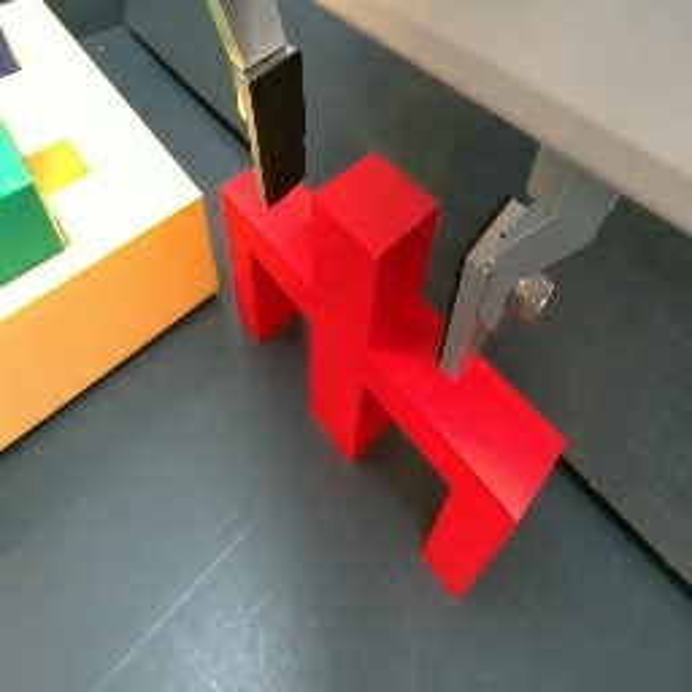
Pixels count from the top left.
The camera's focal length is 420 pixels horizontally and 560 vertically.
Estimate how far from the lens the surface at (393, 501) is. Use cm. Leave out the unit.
19.4
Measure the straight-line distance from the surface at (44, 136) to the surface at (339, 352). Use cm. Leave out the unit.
18.8
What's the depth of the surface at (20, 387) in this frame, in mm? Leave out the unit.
185
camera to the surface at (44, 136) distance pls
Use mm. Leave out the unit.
223
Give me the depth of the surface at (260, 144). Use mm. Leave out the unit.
135
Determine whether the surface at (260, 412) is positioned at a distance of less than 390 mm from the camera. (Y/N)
Y
